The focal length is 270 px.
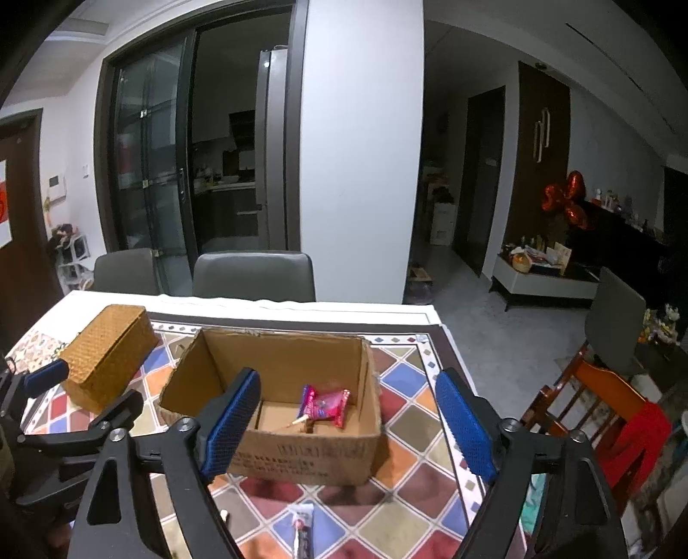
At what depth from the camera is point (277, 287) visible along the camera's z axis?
707 millimetres

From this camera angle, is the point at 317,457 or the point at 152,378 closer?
the point at 317,457

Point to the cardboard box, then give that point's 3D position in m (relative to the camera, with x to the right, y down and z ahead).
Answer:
(300, 460), at (-0.048, 0.169, 0.233)

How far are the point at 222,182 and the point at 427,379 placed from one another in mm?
3659

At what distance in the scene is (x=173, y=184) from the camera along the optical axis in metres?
1.302

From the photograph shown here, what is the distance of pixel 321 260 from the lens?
56.57 inches

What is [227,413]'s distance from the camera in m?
0.083

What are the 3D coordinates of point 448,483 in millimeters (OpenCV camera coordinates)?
(140, 259, 281)

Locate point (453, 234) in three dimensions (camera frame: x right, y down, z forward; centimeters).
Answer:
(142.7, -84.2, 333.1)

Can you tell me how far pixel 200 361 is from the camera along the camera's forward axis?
12.43 inches

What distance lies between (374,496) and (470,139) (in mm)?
3478

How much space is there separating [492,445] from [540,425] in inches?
24.93

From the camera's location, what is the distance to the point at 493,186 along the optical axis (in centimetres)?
225.6

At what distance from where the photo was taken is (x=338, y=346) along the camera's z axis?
0.338 m

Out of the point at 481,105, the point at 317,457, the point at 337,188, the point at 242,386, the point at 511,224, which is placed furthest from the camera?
the point at 481,105

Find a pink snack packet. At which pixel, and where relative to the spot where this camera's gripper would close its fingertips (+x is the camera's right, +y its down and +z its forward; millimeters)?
[328,404], offset (-28, 117, 225)

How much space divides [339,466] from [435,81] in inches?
160.68

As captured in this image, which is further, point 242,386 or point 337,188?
point 337,188

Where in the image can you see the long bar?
(303, 533)

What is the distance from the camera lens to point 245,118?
2.669 meters
